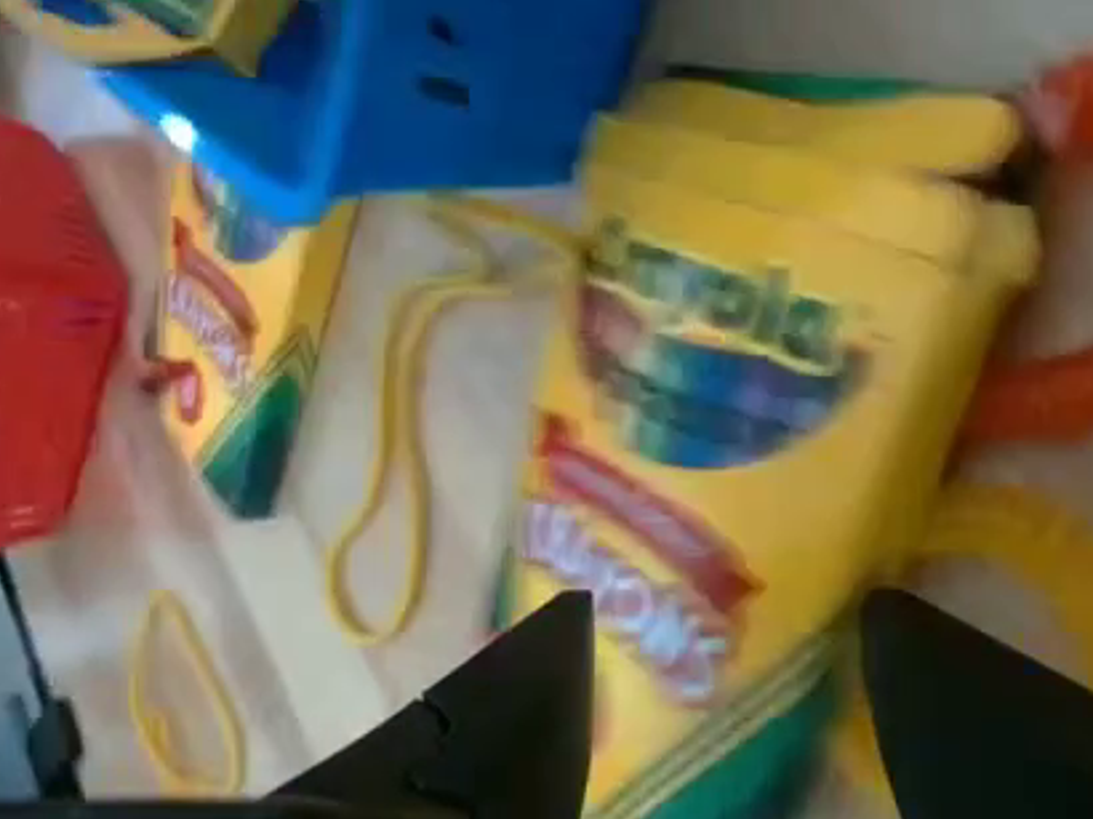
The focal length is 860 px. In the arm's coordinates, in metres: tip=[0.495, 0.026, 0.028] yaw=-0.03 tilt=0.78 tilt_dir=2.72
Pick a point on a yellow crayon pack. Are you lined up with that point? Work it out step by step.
Yellow crayon pack: at (737, 537)
Spot straight below the gripper: (746, 615)
Gap right in the image ~ -0.001 m
Gap up in the image ~ 0.011 m
Image right, in the arm's axes = (cos(yaw), sin(yaw)) = (cos(-0.03), sin(-0.03)) = (1.000, -0.030)
Image up, in the arm's axes = (-sin(yaw), cos(yaw)) = (0.030, 1.000)
Move = gap right * image right + gap up * image up = -0.001 * (1.000, -0.030) + 0.011 * (0.030, 1.000) = (-0.001, 0.011) m
New position = tip + move = (0.495, 0.026) + (-0.001, 0.011) = (0.494, 0.037) m
Distance to move = sqrt((-0.001)**2 + 0.011**2) = 0.011 m
Lined up (within 0.02 m)? 0.011 < 0.02, so yes
